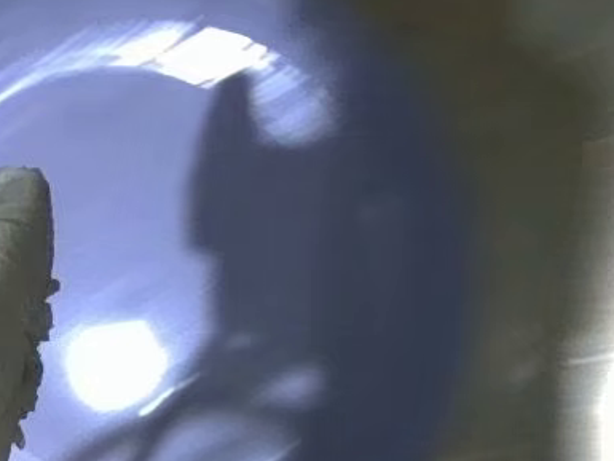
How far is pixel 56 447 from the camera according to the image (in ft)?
1.052

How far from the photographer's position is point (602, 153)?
0.326m

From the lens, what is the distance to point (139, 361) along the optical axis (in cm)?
32.3

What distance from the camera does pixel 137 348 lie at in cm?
32.3

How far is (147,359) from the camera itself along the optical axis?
32.3 cm

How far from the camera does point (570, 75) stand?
0.326m

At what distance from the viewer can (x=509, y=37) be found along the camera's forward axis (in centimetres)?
32.6

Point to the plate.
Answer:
(144, 125)
